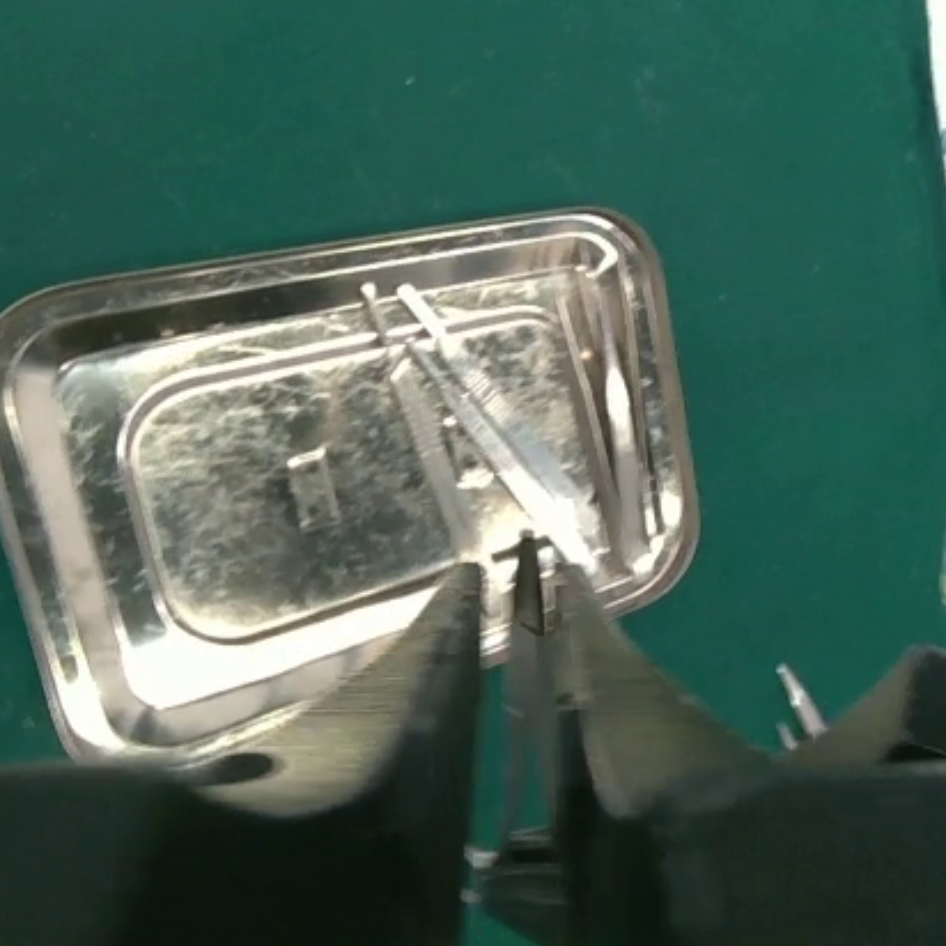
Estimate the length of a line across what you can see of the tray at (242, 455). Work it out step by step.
Physical size ≈ 25.4 cm
Opposite edges: (4, 543), (683, 427)
Apparent size = √((683 - 4)² + (543 - 427)²) = 689 px
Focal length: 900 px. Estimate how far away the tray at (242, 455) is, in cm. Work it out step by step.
Depth = focal length × physical size / apparent size = 900 × 25.4 / 689 = 33.2 cm
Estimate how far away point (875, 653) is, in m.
0.46
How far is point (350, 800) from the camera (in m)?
0.06
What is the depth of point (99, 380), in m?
0.28
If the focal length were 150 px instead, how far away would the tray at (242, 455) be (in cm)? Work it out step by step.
Depth = focal length × physical size / apparent size = 150 × 25.4 / 689 = 5.5 cm
